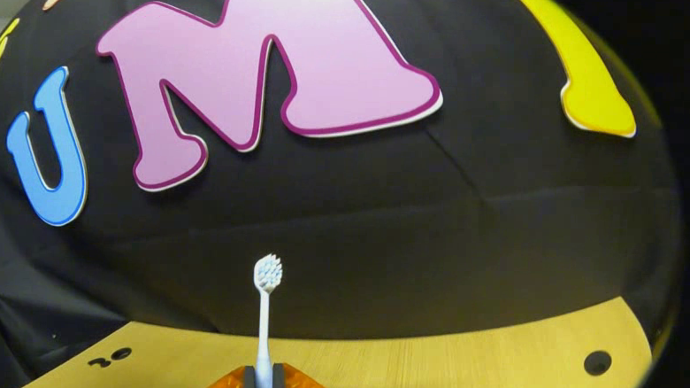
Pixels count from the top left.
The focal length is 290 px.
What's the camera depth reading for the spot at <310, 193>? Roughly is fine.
29 cm
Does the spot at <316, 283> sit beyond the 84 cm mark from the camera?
No
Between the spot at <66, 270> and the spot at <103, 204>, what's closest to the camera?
The spot at <103, 204>
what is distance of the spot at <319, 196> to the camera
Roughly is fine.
29 cm
